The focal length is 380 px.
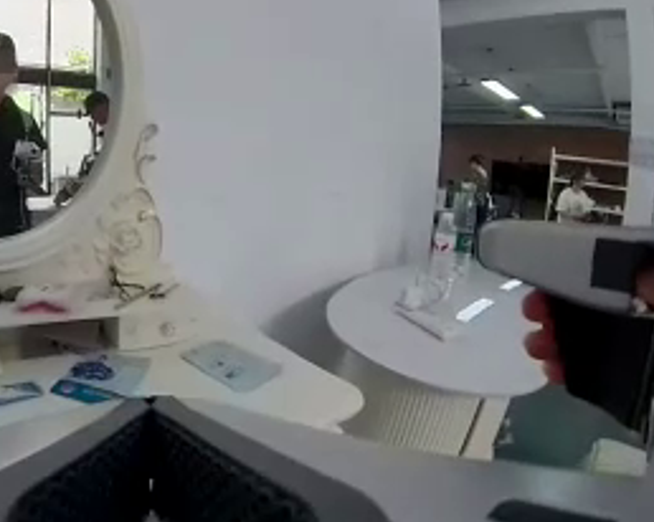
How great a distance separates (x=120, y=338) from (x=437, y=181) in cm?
159.5

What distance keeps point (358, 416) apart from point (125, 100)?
84.9cm

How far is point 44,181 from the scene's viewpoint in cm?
51.8

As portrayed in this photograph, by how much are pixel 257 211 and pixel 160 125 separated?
33.1 cm

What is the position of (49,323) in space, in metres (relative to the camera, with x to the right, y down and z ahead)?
(-0.442, 0.118, 0.516)

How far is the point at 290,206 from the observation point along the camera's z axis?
1010 millimetres

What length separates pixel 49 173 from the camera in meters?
0.523

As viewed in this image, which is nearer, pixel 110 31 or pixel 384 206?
pixel 110 31

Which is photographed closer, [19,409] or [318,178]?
[19,409]

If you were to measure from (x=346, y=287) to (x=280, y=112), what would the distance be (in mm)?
543

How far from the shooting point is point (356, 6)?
1.098m

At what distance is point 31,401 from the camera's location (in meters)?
0.399

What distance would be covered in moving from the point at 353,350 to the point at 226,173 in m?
0.460

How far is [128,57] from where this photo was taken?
0.561m

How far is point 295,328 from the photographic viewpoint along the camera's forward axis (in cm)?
116.3

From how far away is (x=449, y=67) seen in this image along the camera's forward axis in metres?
4.137

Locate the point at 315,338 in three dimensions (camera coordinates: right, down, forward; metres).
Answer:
(-0.030, 0.245, 1.269)

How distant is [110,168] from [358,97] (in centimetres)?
83.2

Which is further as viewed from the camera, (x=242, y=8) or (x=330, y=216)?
(x=330, y=216)

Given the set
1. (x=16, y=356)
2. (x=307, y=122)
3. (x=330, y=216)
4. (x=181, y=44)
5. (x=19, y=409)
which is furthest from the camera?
(x=330, y=216)

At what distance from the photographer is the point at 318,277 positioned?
1191 millimetres

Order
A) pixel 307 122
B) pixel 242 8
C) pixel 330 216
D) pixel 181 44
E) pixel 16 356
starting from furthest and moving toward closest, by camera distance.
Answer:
pixel 330 216 > pixel 307 122 > pixel 242 8 > pixel 181 44 > pixel 16 356

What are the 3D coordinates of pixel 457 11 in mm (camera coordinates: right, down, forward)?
(1197, -1907, 2945)
